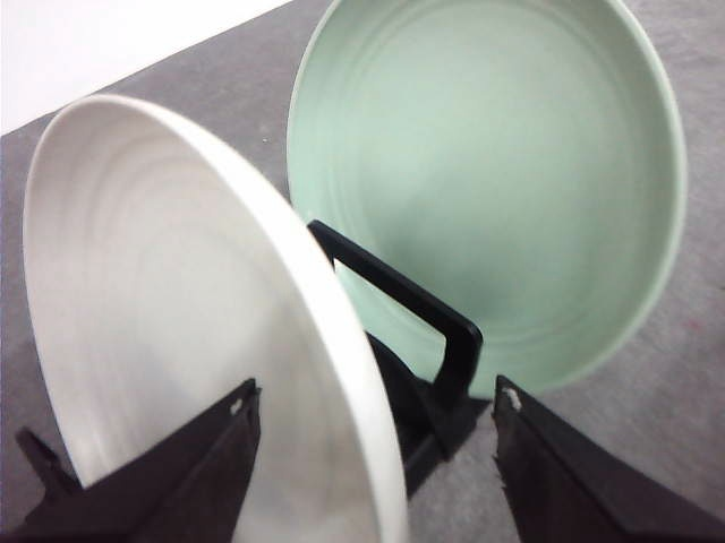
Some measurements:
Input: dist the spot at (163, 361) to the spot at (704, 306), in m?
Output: It's about 0.30 metres.
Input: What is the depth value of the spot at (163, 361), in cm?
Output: The spot at (163, 361) sits about 21 centimetres away.
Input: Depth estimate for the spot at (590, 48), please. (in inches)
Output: The camera is 8 inches from the spot at (590, 48).
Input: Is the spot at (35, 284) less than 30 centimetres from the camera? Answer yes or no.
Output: Yes.
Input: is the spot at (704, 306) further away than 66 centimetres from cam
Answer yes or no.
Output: No.
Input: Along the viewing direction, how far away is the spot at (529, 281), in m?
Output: Estimated at 0.24 metres.
